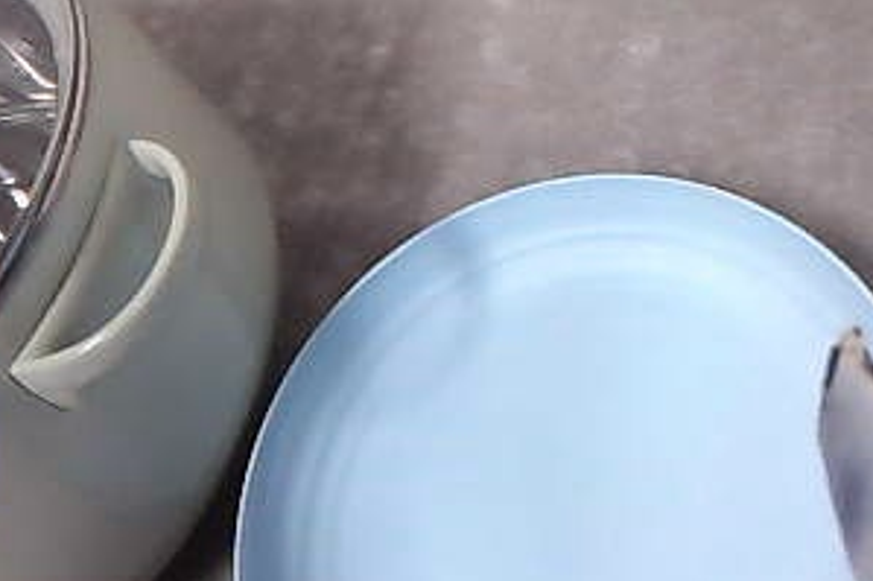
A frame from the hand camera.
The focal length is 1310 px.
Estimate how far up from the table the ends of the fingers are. The drop is 9.6 inches.
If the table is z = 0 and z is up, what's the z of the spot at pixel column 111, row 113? Its height is 5.0 inches.
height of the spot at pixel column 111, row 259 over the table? It's 4.5 inches up.
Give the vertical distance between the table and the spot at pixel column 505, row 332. Its height is 0.0 inches.
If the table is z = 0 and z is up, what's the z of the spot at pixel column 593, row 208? Its height is 0.7 inches.
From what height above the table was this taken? It's 13.9 inches up.
